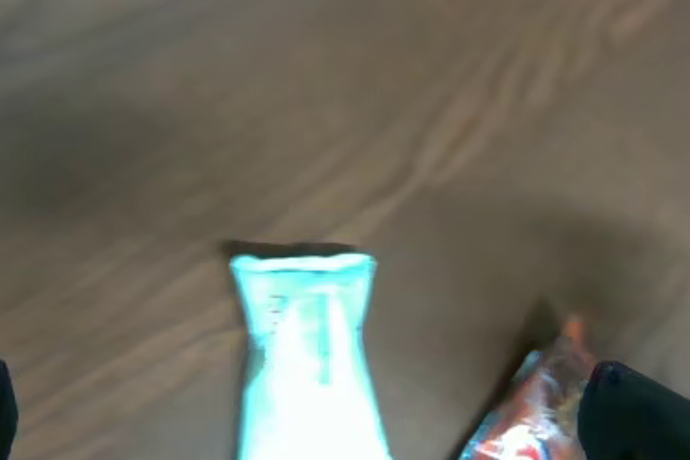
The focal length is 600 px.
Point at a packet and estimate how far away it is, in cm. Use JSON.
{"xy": [516, 457], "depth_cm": 32.7}
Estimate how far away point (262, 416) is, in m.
0.310
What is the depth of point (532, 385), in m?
0.345
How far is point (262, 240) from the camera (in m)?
0.369
